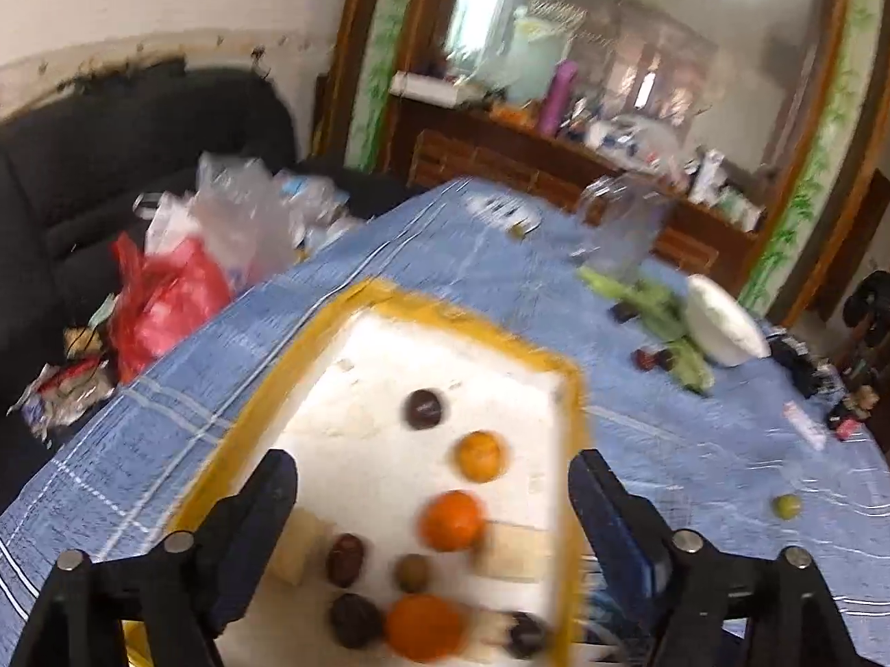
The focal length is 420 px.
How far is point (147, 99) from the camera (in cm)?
68.7
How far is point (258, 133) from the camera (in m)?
1.022
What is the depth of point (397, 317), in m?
0.326
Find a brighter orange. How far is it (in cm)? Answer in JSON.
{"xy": [451, 520], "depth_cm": 19.8}
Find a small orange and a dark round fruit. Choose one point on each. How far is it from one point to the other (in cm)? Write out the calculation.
Small orange: pixel (479, 457), depth ~ 24.5 cm
Dark round fruit: pixel (424, 409), depth ~ 26.9 cm
Difference in the image plane ~ 4.2 cm
Depth difference = 26.9 - 24.5 = 2.4 cm
Total distance = sqrt(difference in the image plane**2 + depth difference**2) = sqrt(4.2**2 + 2.4**2) = 4.8 cm
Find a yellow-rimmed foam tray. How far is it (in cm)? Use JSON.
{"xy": [272, 387], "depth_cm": 22.4}
